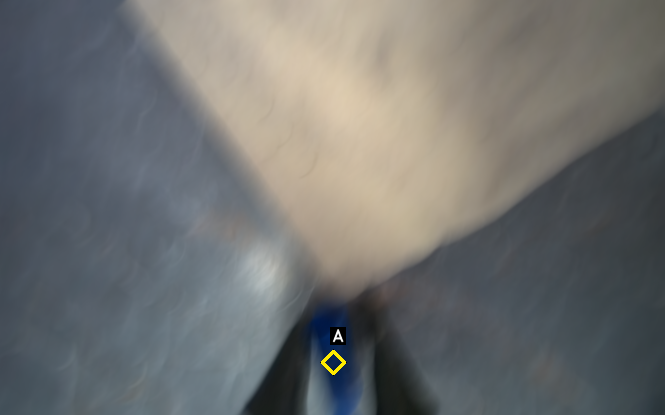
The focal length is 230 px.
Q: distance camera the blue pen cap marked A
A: That's 8.7 cm.
